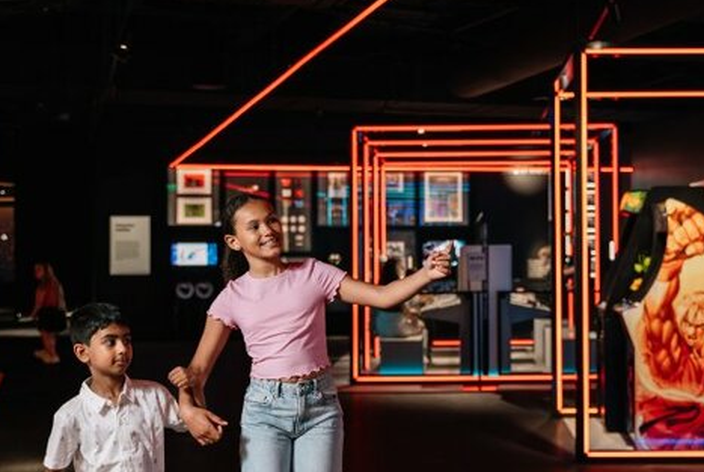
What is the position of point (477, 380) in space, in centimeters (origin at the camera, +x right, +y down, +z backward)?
(130, 150, -1207)

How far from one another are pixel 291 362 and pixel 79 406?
598 mm

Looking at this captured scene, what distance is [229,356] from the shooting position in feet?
51.8

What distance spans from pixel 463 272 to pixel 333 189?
8177 mm

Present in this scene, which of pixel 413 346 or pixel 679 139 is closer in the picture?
pixel 413 346

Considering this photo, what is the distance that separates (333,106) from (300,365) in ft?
46.7

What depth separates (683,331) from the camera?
7577 mm

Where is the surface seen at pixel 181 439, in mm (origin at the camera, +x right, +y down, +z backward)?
(-1244, 1494, -8680)

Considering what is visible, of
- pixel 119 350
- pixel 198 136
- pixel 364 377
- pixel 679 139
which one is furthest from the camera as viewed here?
pixel 198 136

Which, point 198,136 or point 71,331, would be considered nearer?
point 71,331

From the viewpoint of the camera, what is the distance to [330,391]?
3.51 meters

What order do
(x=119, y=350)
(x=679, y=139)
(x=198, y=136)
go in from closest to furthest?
(x=119, y=350)
(x=679, y=139)
(x=198, y=136)

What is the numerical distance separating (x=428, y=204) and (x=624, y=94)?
38.1ft

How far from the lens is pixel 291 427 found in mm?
3398

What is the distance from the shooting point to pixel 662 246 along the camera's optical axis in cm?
764

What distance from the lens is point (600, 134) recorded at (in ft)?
38.1

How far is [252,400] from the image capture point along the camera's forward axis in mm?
3429

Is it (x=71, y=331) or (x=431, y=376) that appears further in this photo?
(x=431, y=376)

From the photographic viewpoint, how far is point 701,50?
24.5 ft

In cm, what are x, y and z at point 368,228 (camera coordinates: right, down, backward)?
(18, -8, -1264)

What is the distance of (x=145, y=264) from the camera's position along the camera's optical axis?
65.0ft

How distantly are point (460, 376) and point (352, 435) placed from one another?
375 cm

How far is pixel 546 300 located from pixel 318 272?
34.1 feet
